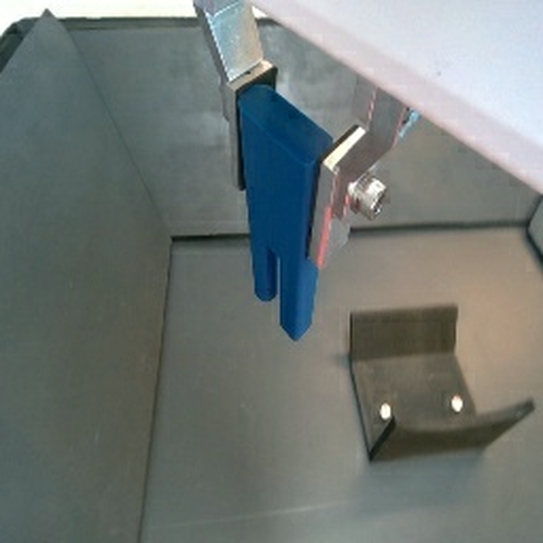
Based on this photo, what's the distance between the surface at (450, 361) and the surface at (85, 43)?
Answer: 51.1 cm
Next: the surface at (141, 117) or the surface at (478, 469), which is closer to the camera?
Answer: The surface at (478, 469)
Roughly how far is the surface at (164, 102) from the surface at (54, 183) in the actual scene?
Answer: 15.7 cm
